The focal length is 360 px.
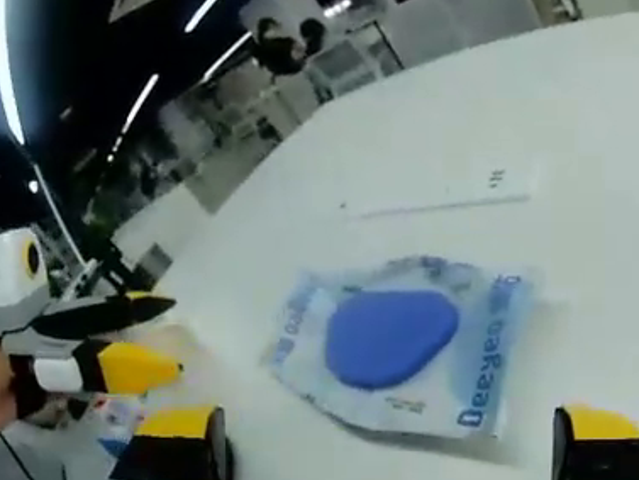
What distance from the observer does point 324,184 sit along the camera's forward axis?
1.807ft

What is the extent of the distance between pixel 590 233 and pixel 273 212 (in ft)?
1.573

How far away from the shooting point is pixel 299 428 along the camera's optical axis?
0.234 metres

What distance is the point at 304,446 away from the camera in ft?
0.714

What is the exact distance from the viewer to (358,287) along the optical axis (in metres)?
0.286

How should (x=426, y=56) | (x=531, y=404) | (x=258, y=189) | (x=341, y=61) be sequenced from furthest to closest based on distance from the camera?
(x=341, y=61) > (x=426, y=56) > (x=258, y=189) > (x=531, y=404)

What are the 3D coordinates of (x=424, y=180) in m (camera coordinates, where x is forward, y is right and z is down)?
(0.378, 0.114, -0.066)

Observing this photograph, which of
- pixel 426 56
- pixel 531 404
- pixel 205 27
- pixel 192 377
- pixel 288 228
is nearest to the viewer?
pixel 531 404

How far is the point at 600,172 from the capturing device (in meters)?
0.221

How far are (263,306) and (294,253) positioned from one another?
0.080 m

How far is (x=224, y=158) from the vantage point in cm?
512.3

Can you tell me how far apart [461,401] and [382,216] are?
0.246 metres

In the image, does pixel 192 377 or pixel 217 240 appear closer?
pixel 192 377

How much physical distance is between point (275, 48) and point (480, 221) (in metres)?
3.615

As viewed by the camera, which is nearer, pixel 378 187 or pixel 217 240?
pixel 378 187

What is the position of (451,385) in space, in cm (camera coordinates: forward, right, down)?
(16.6, 6.7, 7.6)

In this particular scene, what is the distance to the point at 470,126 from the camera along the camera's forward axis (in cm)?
41.0

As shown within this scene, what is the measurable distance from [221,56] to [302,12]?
1.319 m

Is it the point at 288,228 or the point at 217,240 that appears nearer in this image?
the point at 288,228

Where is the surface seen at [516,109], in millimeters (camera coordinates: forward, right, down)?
(376, 237, -167)

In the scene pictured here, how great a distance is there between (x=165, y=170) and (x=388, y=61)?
3.834 meters

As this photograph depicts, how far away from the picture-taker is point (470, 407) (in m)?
0.146

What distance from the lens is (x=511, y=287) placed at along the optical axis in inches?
6.66
